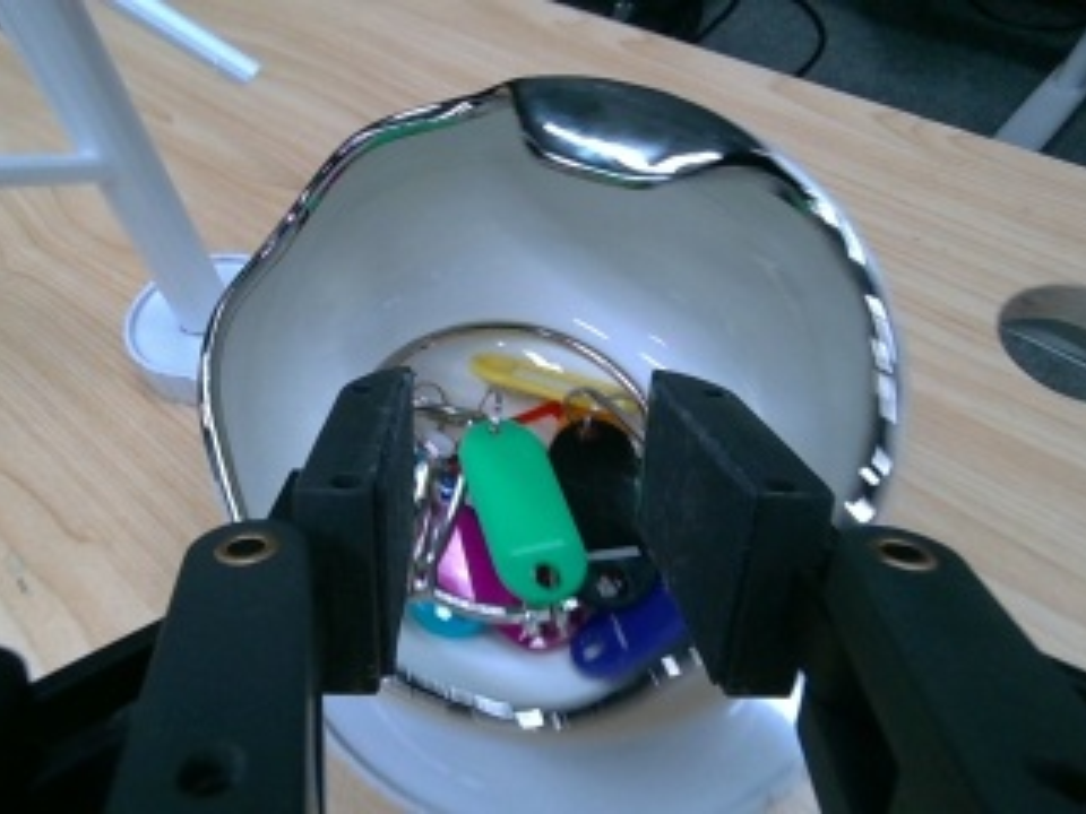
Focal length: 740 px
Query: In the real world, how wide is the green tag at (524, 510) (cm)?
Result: The green tag at (524, 510): about 2.0 centimetres.
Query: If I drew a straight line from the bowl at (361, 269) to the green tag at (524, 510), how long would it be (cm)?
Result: Roughly 7.1 centimetres in a straight line.
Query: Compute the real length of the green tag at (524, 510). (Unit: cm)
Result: Best guess, 4.8 centimetres.
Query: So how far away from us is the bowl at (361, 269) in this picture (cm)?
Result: 18.2 centimetres from the camera.
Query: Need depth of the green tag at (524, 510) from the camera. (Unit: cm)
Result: Around 16.8 centimetres.
